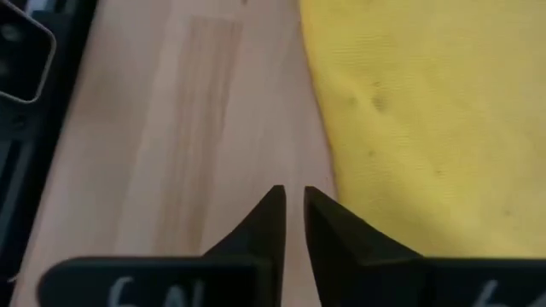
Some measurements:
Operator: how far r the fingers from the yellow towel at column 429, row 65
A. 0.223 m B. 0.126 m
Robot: B
